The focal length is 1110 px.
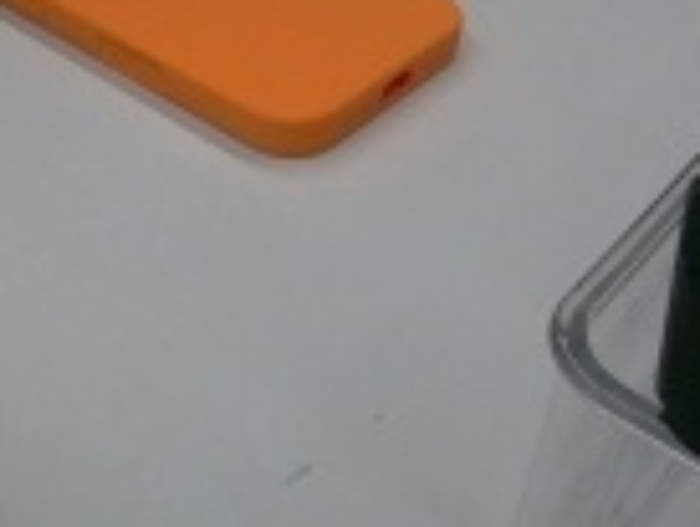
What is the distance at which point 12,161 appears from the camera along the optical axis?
0.246 meters

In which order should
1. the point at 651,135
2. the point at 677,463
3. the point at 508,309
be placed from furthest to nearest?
1. the point at 651,135
2. the point at 508,309
3. the point at 677,463

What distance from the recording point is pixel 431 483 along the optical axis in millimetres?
196

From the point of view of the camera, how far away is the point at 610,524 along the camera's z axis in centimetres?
13.3

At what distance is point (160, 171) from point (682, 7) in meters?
0.157

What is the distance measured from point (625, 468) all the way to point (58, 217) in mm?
144

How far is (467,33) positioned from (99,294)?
0.133m

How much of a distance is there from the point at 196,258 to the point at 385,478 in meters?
0.062

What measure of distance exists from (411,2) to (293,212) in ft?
0.249

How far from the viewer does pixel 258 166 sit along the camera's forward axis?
252mm

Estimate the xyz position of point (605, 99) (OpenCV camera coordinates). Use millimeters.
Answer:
(60, -40, 284)

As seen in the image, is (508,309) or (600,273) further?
(508,309)

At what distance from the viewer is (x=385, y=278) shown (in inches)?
9.05

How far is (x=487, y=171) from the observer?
0.848 feet

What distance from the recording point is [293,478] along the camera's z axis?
193mm

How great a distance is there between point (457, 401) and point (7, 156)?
11.5 cm

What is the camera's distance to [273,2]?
28.2 cm

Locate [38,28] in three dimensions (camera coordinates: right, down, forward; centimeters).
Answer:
(-8.4, -6.3, 28.6)

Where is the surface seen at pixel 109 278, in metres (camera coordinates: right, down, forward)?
(-0.049, 0.003, 0.222)

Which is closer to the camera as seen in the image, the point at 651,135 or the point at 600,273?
the point at 600,273

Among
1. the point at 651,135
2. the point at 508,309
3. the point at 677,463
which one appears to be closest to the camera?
the point at 677,463

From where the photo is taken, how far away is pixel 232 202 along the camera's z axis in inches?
9.55

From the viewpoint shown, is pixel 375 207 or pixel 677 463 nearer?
pixel 677 463
